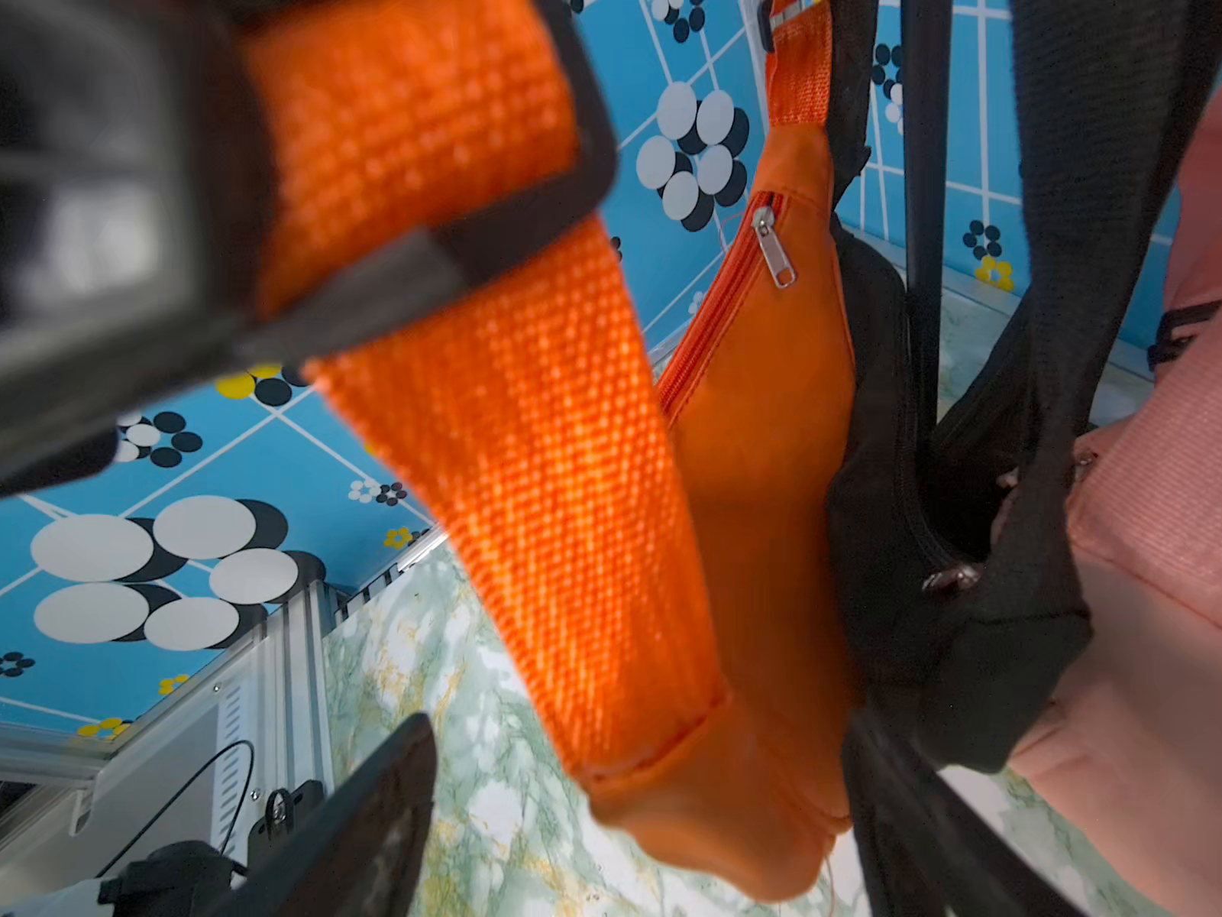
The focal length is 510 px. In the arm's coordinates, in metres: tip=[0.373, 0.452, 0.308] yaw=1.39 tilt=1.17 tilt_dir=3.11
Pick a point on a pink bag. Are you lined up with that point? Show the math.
Pink bag: pixel (1196, 504)
Going straight down, the gripper lands at: (790, 849)
Offset right in the image ≈ 0.130 m
Offset up in the image ≈ 0.049 m
Image right, in the arm's axes = (cos(yaw), sin(yaw)) = (cos(1.39), sin(1.39)) = (0.180, 0.984)
Image up, in the arm's axes = (-sin(yaw), cos(yaw)) = (-0.984, 0.180)
Move = offset right × image right + offset up × image up = 0.130 × (0.180, 0.984) + 0.049 × (-0.984, 0.180) = (-0.025, 0.137) m
Target = tip + move = (0.373, 0.452) + (-0.025, 0.137) = (0.348, 0.589) m
Distance to move = √((-0.025)² + 0.137²) = 0.139 m
Lined up (within 0.02 m)? 0.139 ≥ 0.02, so no
